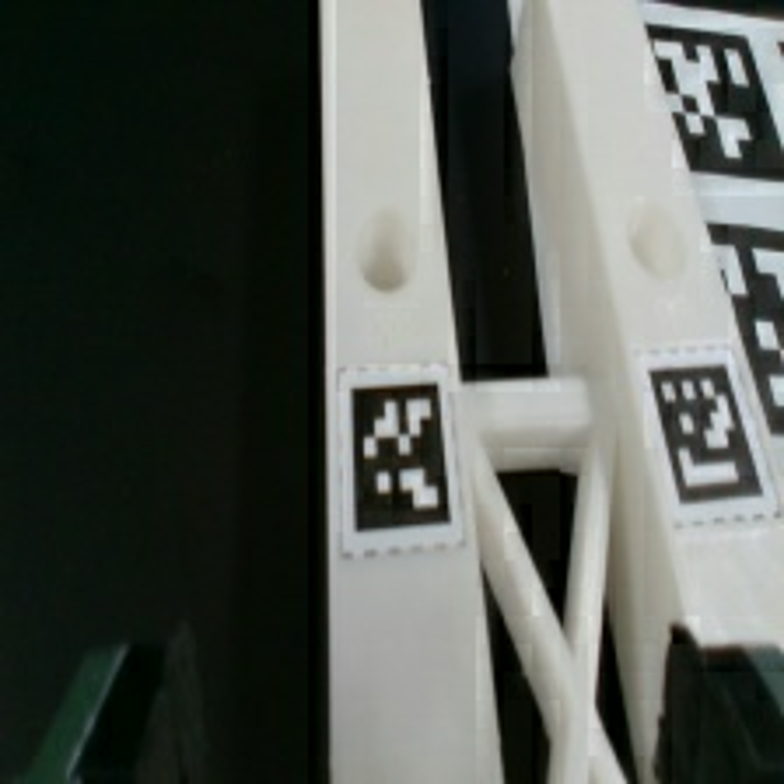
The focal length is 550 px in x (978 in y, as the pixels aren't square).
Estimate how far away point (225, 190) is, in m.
0.180
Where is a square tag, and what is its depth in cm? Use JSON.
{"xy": [397, 460], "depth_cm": 11.2}
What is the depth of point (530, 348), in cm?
16.7
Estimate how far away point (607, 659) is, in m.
0.131
